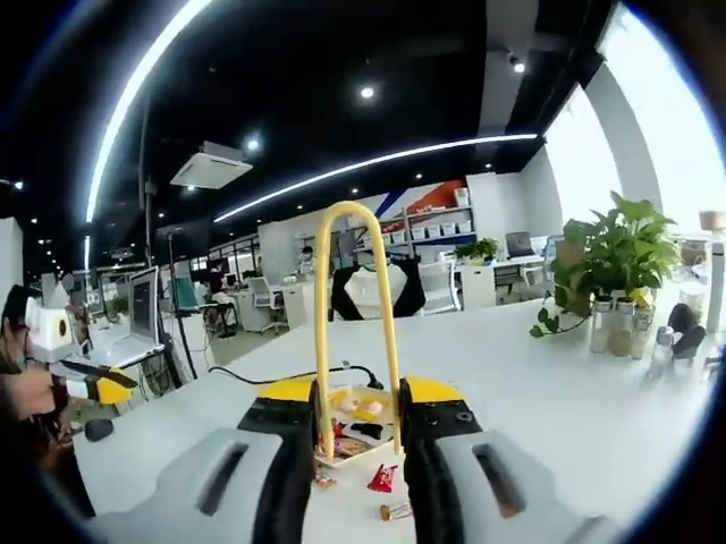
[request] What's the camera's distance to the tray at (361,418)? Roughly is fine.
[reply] 1 ft
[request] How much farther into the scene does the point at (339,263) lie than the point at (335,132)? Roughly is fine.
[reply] 4 ft
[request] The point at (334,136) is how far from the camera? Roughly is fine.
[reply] 10 ft
